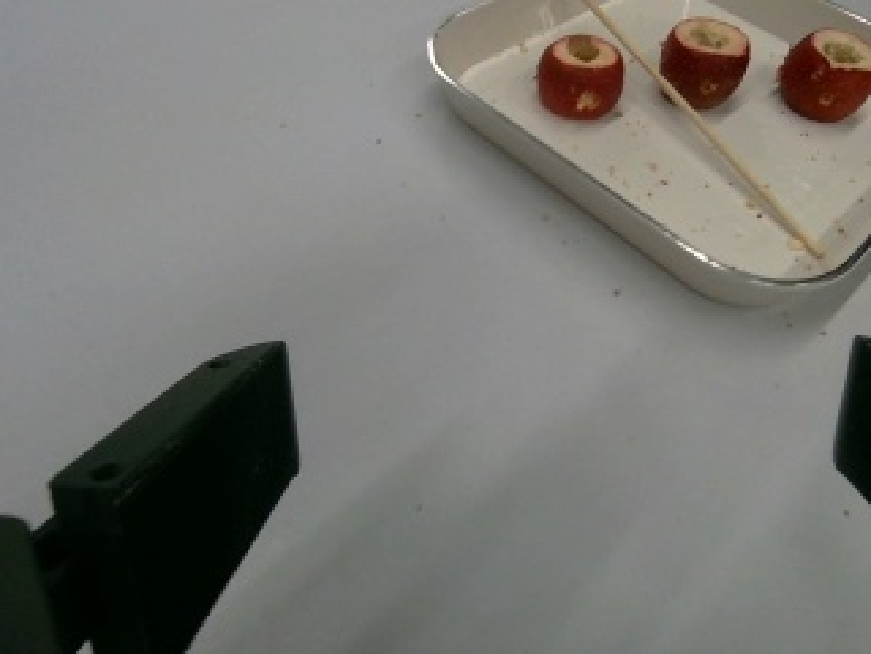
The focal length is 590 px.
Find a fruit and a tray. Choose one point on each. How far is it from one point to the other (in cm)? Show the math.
Fruit: at (828, 72), depth ≈ 19.5 cm
Tray: at (850, 170), depth ≈ 19.6 cm
Gap across the image ≈ 3.3 cm
Depth gap = 19.6 - 19.5 = 0.1 cm
Total distance = √(gap across the image² + depth gap²) = √(3.3² + 0.1²) = 3.3 cm
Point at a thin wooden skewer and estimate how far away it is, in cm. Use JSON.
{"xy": [722, 148], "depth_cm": 19.2}
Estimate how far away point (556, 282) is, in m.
0.164
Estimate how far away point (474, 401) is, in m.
0.142
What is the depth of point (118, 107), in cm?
19.2
